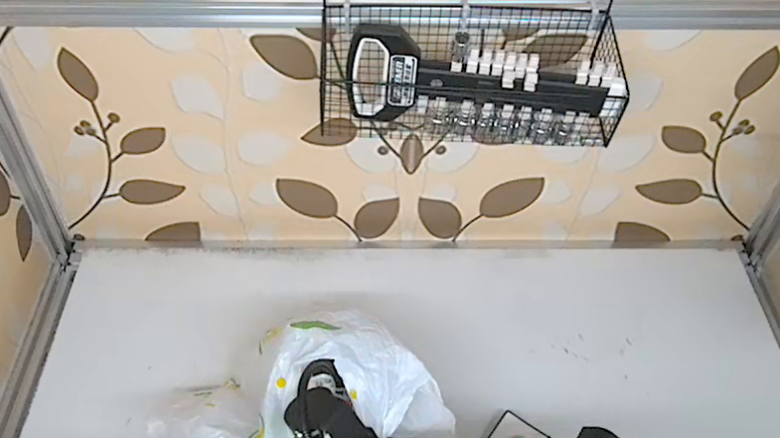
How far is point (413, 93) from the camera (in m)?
0.876
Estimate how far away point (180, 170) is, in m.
1.148
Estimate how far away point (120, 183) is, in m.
1.182
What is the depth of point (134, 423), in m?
1.015
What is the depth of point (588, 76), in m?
0.836
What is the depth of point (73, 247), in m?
1.265
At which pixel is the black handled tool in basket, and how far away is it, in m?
(388, 76), 0.859 m
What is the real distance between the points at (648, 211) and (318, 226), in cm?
54.8
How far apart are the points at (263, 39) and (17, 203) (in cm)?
49.0
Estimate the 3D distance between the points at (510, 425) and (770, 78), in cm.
60.8
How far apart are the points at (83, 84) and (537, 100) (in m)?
0.632
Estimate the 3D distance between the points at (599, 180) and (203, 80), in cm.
63.0
